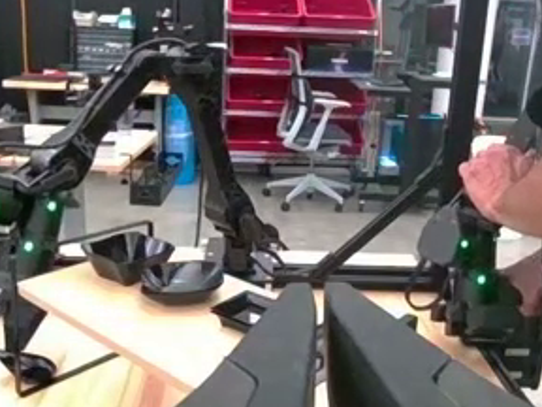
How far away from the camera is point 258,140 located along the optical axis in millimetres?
4729

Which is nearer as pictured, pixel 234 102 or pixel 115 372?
pixel 115 372

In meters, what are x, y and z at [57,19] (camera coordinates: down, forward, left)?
(-1.441, 4.765, 1.678)

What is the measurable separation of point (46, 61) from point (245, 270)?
168.72 inches

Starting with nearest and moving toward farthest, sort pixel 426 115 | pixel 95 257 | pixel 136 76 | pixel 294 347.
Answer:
pixel 294 347
pixel 95 257
pixel 136 76
pixel 426 115

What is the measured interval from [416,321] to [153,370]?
1.837ft

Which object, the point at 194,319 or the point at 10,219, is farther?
the point at 10,219

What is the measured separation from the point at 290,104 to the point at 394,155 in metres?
0.870

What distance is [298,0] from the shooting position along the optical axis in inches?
183.40

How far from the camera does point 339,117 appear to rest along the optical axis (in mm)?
4588

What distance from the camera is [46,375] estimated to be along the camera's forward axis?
2.528 feet

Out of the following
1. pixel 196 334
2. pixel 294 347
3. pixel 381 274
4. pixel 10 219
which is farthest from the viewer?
pixel 381 274

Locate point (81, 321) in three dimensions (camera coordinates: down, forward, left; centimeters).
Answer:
(11.9, 61.3, 19.1)

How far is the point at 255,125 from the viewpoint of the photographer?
4717 mm

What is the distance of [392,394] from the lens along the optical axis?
0.226 feet

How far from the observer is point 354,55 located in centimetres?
471.1

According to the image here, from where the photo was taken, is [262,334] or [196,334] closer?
[262,334]

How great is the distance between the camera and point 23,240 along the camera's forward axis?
0.786 metres

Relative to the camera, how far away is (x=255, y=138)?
472.8 centimetres

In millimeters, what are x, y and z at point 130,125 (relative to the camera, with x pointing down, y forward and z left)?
(-353, 2749, 634)

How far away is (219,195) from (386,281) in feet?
1.119

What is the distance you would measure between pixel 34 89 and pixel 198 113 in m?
3.885

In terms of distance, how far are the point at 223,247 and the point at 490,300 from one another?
45.2 cm
